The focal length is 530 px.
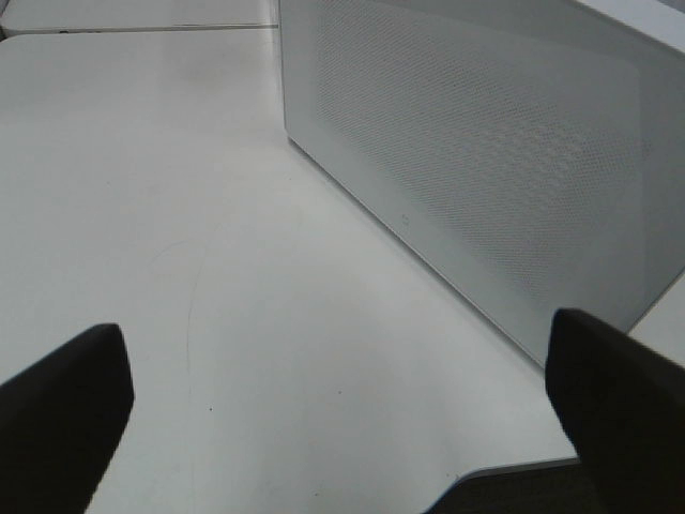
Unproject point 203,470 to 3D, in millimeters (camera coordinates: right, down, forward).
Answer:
(-89, 155, 348)

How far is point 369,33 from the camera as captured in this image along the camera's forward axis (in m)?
0.370

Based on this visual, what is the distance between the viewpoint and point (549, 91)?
276 millimetres

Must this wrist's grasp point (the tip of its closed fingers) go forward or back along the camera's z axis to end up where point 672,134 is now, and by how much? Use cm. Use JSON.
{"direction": "forward", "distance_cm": 11.4}

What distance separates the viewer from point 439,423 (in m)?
0.374

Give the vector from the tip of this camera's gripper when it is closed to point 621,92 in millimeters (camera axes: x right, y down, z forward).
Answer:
(129, -96, 124)

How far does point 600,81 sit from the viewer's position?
250 mm

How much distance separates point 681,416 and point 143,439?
0.354 meters

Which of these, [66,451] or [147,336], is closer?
[66,451]

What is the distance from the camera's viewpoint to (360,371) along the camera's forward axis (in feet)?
1.302

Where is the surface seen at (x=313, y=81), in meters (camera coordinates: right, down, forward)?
(-0.024, -0.132, 0.462)

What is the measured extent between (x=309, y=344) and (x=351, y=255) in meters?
0.095

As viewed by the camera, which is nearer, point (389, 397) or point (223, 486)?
point (223, 486)

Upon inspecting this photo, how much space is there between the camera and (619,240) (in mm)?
283

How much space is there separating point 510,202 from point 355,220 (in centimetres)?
18.4

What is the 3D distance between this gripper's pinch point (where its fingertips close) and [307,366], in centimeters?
28.7

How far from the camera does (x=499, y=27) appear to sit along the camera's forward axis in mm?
282

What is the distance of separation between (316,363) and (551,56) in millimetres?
261

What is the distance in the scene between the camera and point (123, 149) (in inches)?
21.63

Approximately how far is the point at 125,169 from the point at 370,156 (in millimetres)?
255

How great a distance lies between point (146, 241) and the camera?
471 millimetres

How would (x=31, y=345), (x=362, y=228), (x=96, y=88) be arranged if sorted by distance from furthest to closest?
1. (x=96, y=88)
2. (x=362, y=228)
3. (x=31, y=345)

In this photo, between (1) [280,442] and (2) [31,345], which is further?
(2) [31,345]

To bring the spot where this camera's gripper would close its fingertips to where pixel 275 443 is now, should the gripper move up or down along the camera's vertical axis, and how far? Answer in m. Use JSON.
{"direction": "down", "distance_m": 0.111}

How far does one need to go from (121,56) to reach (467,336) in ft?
1.761

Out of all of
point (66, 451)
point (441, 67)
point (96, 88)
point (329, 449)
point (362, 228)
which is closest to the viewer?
point (66, 451)

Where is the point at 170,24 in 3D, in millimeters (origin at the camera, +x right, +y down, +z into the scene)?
(-227, -280, 714)
